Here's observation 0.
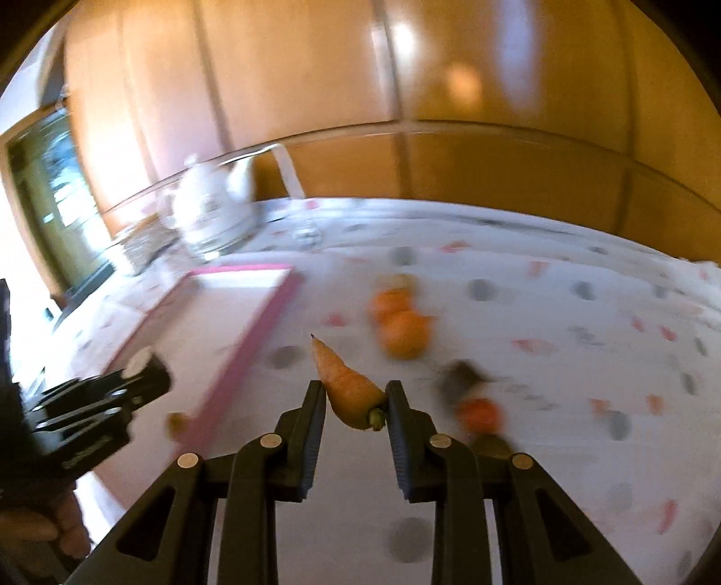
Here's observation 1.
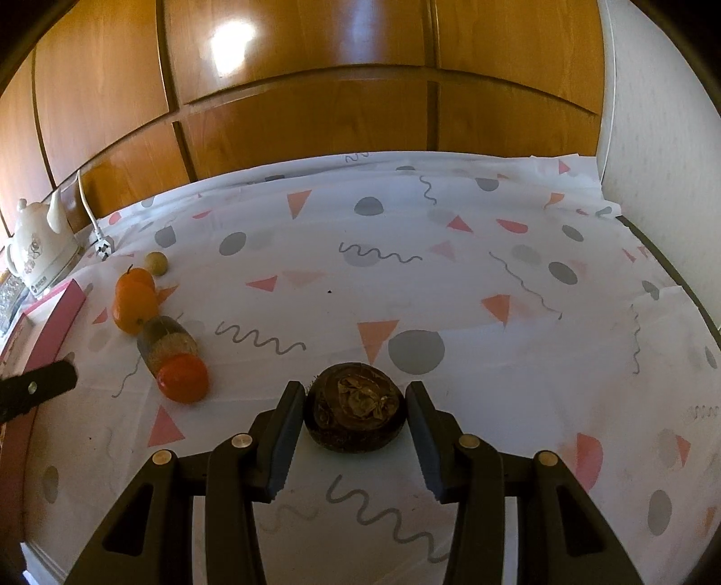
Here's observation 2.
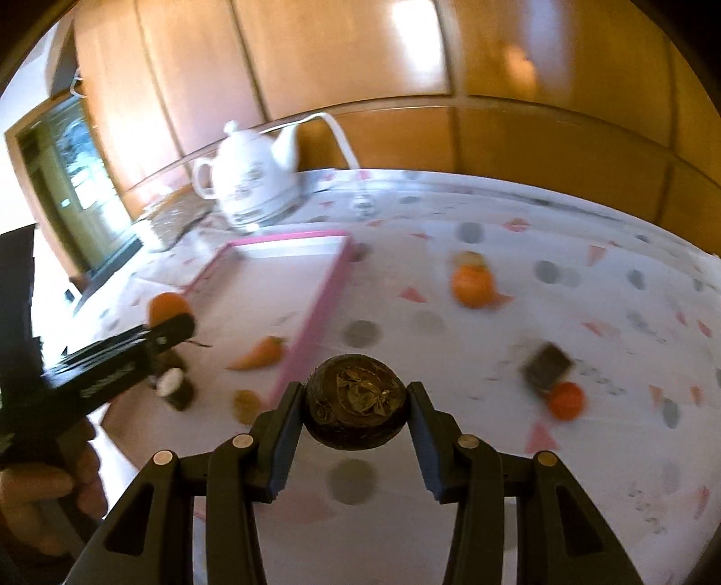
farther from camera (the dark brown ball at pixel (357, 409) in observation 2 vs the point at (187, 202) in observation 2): The point at (187, 202) in observation 2
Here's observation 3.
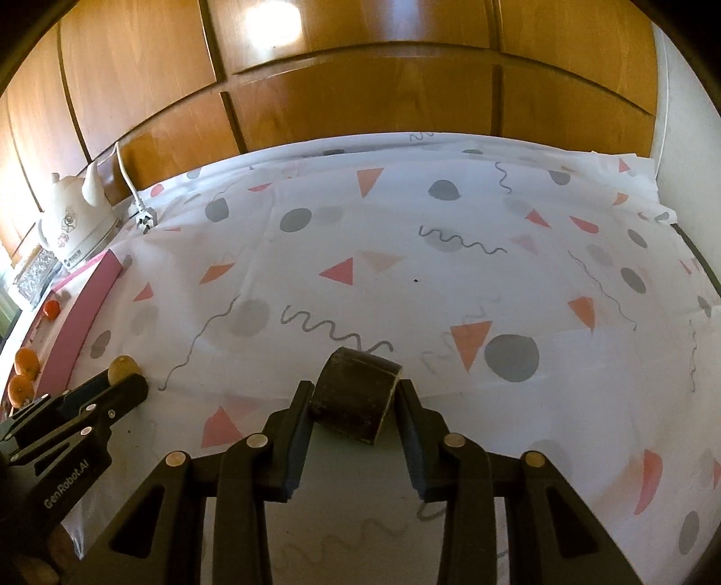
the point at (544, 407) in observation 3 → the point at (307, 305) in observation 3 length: 14.3 cm
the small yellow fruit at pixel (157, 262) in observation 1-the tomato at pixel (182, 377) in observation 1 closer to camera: The tomato
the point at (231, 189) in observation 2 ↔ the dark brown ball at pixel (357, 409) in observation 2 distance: 42.0 cm
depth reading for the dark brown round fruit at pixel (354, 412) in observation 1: 10.3 cm
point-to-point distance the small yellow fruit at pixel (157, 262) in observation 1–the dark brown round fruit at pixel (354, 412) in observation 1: 24.0 cm
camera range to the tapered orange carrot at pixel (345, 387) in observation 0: 11.2 cm
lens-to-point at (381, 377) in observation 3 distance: 10.2 cm
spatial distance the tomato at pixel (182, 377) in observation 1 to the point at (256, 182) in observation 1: 34.0 cm
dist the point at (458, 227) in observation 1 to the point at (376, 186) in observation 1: 9.3 cm
